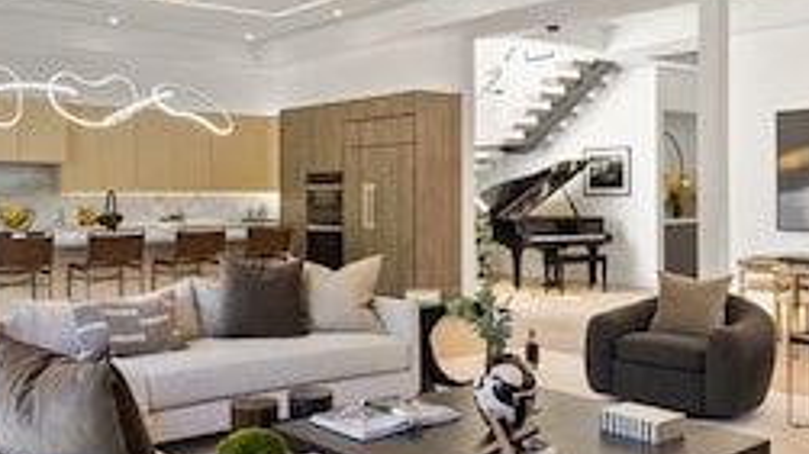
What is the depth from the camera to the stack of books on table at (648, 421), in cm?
322.9
